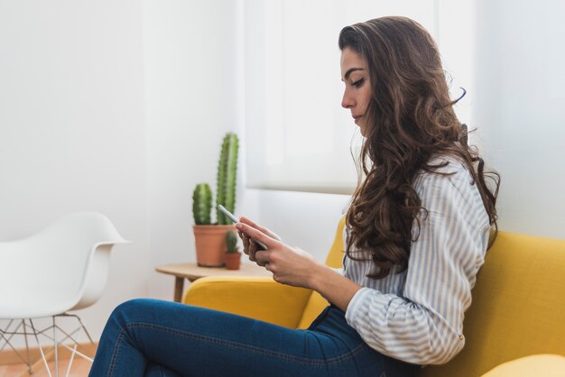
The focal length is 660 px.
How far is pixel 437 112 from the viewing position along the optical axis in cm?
137

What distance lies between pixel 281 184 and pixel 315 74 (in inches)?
26.5

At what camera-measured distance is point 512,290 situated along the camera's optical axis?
1.24 meters

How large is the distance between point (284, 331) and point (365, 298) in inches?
7.3

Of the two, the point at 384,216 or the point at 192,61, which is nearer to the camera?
the point at 384,216

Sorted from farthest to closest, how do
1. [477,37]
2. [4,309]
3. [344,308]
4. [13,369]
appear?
1. [13,369]
2. [4,309]
3. [477,37]
4. [344,308]

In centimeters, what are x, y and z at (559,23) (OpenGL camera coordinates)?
(56, 33, -134)

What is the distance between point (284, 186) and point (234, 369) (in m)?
1.96

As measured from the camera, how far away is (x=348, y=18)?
2.46m

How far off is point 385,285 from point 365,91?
0.42 meters

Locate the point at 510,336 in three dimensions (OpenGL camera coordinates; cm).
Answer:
(41, -27, -120)

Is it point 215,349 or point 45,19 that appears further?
point 45,19

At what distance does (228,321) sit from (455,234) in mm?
486

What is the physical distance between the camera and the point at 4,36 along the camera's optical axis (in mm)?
3467

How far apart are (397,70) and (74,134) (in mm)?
2579

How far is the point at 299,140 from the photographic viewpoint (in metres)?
3.06

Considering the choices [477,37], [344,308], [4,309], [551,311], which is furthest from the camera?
[4,309]

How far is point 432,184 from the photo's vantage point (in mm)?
1265

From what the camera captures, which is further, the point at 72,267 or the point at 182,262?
the point at 182,262

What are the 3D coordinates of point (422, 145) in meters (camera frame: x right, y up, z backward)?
(0.28, 0.09, -1.34)

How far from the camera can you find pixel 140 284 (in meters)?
3.73

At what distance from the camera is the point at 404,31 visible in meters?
1.41

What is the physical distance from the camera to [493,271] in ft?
4.39
